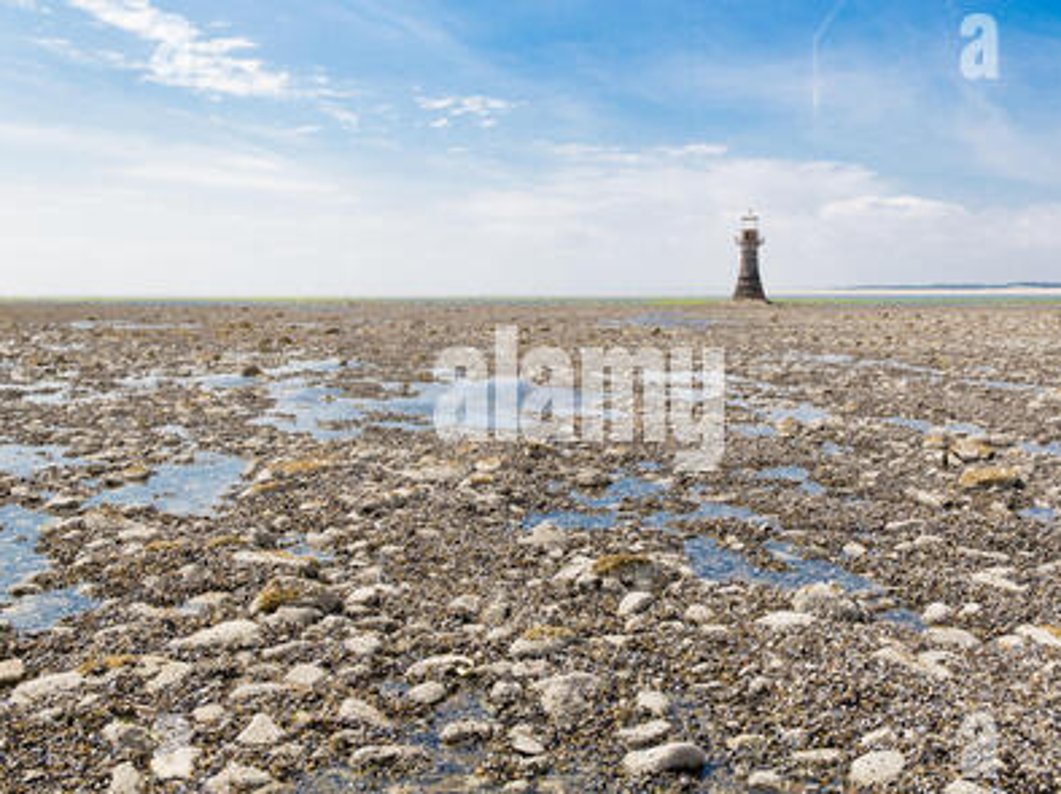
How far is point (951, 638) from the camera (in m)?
5.205
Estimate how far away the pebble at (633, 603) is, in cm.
566.6
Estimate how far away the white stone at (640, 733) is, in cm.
401.2
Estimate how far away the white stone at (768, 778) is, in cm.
365.4
